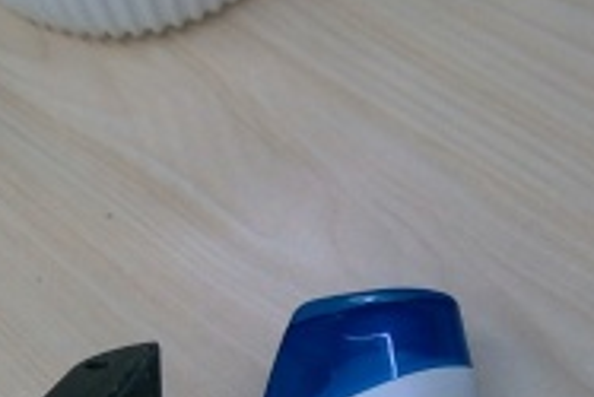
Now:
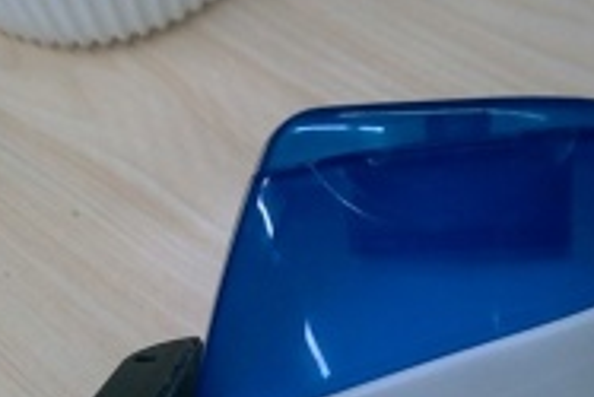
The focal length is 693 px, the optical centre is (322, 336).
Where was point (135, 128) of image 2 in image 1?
[169, 126]
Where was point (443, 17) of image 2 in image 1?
[490, 13]
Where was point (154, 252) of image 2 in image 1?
[190, 259]
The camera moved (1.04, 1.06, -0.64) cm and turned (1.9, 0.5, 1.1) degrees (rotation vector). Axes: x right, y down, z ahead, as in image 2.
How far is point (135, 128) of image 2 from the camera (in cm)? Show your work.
Same point in image 1: (169, 126)
Lens distortion: small
With the camera's turn undone = (169, 126) rotated by (-1.9, -0.5, -1.1) degrees = (160, 153)
Shift in x = 160 - 135 = 25 px
Pixels from centre = 160 - 322 = -162 px
Depth = (focal length × move right - pixels from centre × move ahead) / shift = (693 × 1.04 - (-162) × (-0.64)) / 25 = (720.72 - 103.68) / 25 = 617.04 / 25 = 24.7 cm
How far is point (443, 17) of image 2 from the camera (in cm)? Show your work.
Same point in image 1: (490, 13)
Lens distortion: small
With the camera's turn undone = (490, 13) rotated by (-1.9, -0.5, -1.1) degrees = (475, 38)
Shift in x = 475 - 443 = 32 px
Pixels from centre = 475 - 322 = 153 px
Depth = (focal length × move right - pixels from centre × move ahead) / shift = (693 × 1.04 - 153 × (-0.64)) / 32 = (720.72 - (-97.92)) / 32 = 818.64 / 32 = 25.6 cm
